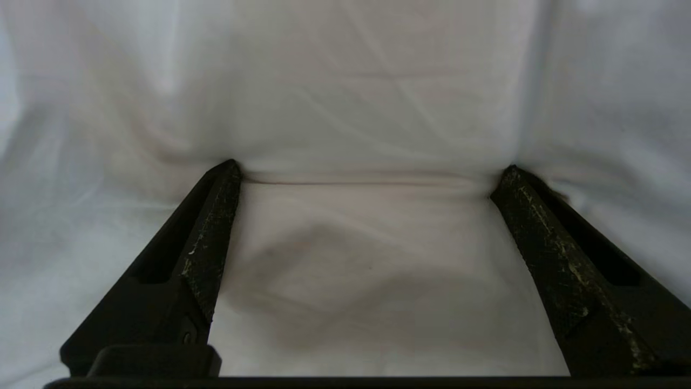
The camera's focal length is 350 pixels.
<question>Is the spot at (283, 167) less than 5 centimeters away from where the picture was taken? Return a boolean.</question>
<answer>false</answer>
